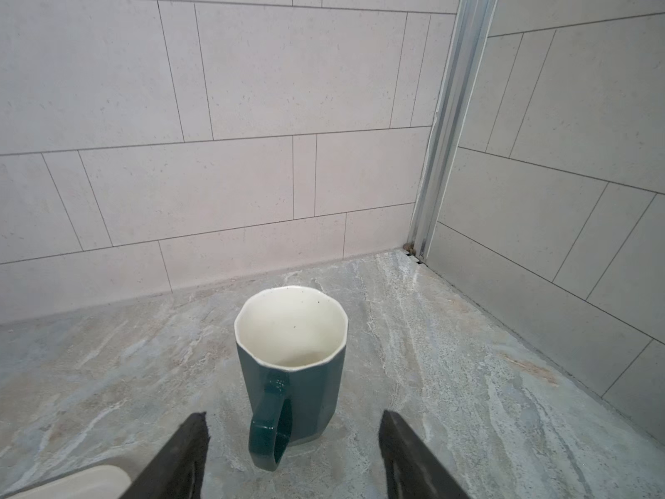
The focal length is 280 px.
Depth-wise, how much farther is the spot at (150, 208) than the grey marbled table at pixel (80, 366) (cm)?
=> 9.3
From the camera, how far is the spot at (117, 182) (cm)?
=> 33.4
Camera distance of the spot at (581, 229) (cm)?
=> 37.5
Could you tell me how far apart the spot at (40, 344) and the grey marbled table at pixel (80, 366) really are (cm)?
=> 7.9
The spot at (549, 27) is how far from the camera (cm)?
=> 38.6
